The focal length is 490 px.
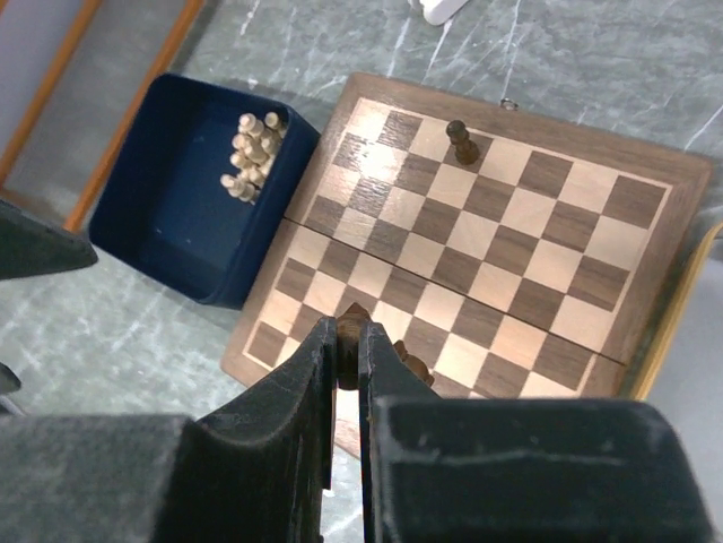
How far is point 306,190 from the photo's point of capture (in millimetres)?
428

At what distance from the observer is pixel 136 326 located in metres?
0.514

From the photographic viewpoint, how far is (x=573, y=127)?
0.348 metres

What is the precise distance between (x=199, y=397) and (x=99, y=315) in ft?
0.545

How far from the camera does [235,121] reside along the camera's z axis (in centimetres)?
50.6

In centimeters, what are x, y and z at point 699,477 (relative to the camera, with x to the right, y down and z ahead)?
(21.3, 13.0, 30.1)

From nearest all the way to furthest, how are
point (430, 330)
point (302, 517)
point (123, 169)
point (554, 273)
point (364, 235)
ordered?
point (302, 517)
point (554, 273)
point (430, 330)
point (364, 235)
point (123, 169)

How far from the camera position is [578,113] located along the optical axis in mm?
372

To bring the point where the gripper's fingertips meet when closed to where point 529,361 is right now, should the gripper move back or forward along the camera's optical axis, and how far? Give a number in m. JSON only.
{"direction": "forward", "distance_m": 0.181}

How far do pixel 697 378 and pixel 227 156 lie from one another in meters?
0.444

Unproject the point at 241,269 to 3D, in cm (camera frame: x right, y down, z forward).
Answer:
(-10.2, -0.1, 41.7)

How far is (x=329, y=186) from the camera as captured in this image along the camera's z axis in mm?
420

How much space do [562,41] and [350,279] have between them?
25.6 centimetres

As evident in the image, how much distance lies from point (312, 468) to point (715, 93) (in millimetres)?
398

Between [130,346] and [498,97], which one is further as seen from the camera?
[130,346]

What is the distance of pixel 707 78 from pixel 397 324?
0.285 meters

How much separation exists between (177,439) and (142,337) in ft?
1.709

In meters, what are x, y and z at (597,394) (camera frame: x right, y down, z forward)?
(0.151, 0.079, 0.311)

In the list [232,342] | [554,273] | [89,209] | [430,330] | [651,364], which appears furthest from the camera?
[89,209]

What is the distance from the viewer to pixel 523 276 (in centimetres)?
34.3

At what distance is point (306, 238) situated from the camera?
41.9cm

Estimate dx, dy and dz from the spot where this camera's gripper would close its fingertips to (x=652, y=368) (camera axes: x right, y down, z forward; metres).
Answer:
(0.171, 0.038, 0.130)

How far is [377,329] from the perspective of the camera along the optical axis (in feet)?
0.437

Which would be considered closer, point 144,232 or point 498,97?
point 498,97

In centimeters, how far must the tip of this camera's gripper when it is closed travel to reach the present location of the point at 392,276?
23.4

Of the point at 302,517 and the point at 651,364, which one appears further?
the point at 651,364

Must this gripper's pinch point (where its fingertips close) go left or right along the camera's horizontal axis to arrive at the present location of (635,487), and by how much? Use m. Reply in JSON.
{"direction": "right", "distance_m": 0.020}
